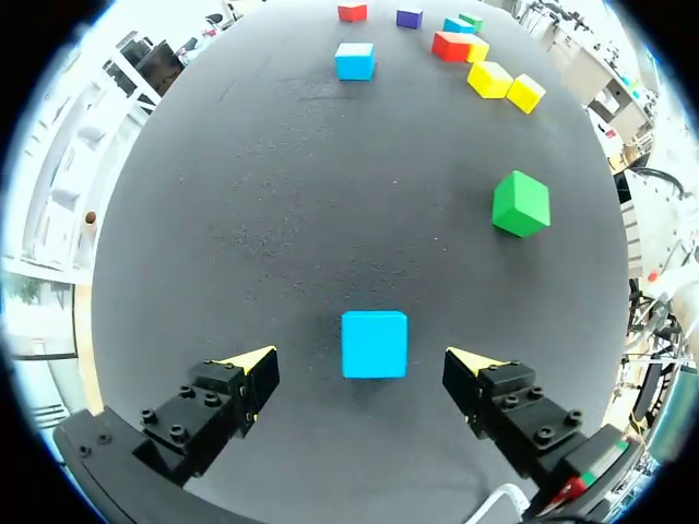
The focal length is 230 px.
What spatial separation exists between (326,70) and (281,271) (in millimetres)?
201

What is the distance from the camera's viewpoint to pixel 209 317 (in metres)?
0.138

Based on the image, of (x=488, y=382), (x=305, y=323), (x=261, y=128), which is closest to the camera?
(x=488, y=382)

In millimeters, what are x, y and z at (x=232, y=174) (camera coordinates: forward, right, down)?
(152, -102, -74)

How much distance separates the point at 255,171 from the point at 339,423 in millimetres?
189

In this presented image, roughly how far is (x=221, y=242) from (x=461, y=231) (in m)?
0.167

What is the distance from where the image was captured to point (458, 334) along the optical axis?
131mm

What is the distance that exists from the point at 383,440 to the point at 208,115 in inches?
13.20

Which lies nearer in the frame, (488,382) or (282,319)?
(488,382)

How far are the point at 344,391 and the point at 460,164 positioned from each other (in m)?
0.176

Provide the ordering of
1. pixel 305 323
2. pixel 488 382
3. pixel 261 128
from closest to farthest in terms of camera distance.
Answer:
pixel 488 382, pixel 305 323, pixel 261 128

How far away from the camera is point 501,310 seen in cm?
13.1

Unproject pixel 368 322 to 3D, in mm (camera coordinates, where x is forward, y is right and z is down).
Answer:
(104, 4, 26)

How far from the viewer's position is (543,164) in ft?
0.473

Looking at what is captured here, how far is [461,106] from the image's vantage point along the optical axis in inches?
6.05

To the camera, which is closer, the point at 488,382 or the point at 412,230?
the point at 488,382

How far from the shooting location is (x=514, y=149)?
0.147m

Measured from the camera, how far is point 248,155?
0.502 feet

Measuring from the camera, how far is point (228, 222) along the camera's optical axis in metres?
0.146

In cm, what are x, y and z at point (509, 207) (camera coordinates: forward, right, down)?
(11.6, 9.1, -3.6)

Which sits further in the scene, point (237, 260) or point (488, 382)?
point (237, 260)

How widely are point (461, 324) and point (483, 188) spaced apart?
0.319 ft

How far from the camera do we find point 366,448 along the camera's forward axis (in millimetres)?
123
